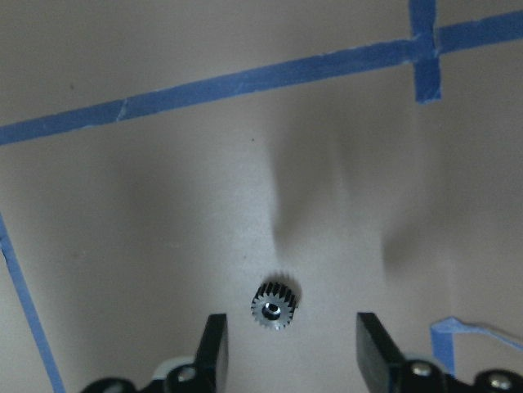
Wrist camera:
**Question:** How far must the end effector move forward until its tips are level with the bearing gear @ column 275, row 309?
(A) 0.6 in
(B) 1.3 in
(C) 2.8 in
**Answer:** B

